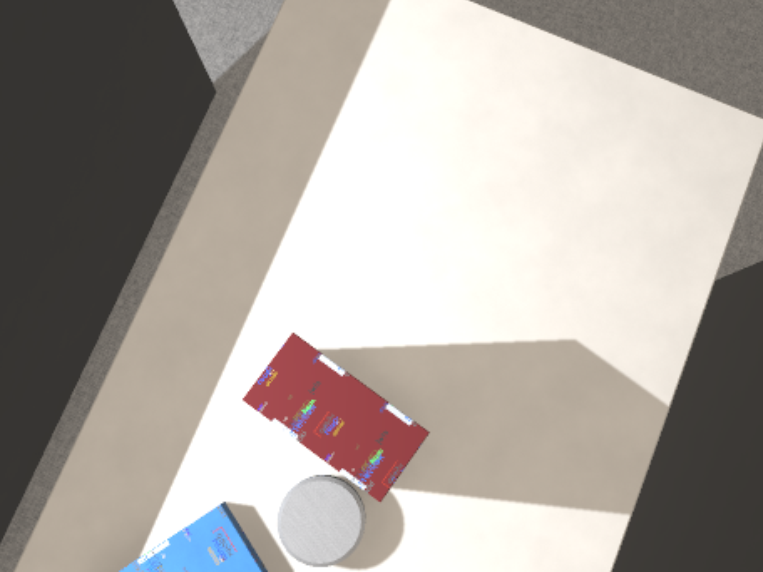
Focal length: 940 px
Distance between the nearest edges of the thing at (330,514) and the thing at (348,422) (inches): 0.6
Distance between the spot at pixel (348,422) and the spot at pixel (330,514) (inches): 7.1
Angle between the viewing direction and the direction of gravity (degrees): 8
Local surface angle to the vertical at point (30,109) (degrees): 0
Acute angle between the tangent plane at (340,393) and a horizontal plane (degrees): 0
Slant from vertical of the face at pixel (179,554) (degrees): 90
